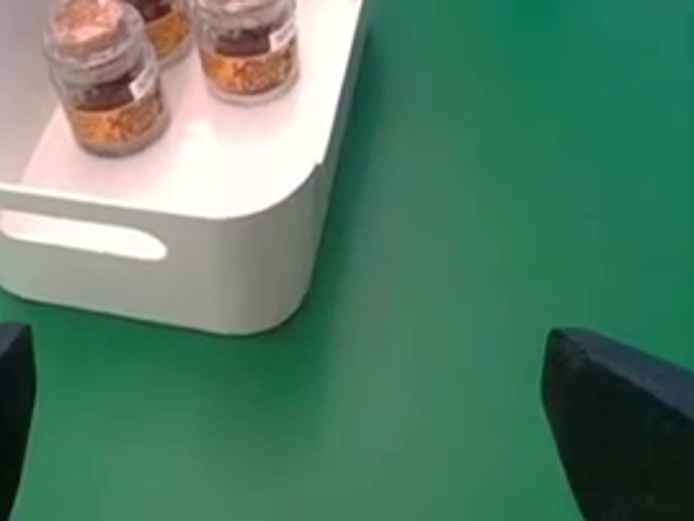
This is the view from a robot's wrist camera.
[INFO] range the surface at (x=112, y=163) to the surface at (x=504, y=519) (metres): 0.194
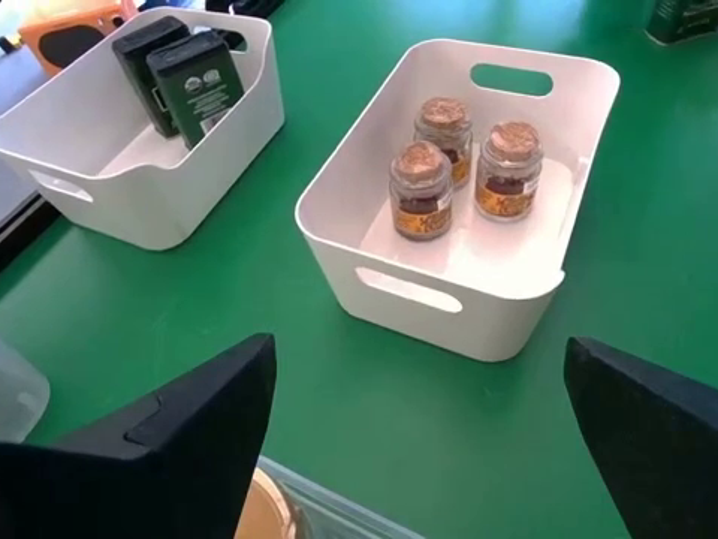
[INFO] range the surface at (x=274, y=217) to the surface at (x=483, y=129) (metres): 0.175
